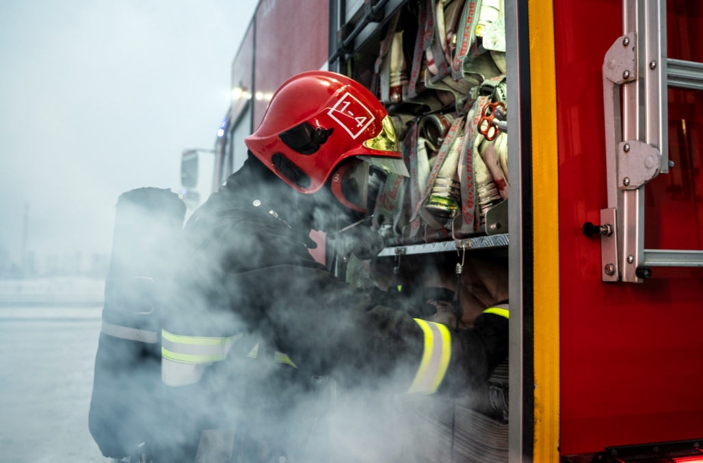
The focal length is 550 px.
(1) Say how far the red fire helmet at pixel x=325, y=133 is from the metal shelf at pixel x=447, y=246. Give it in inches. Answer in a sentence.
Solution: Measured point to point, the red fire helmet at pixel x=325, y=133 and the metal shelf at pixel x=447, y=246 are 13.1 inches apart.
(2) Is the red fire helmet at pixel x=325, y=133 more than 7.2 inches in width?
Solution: yes
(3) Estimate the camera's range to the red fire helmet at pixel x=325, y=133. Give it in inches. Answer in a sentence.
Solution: The red fire helmet at pixel x=325, y=133 appears at a camera distance of 43.1 inches.
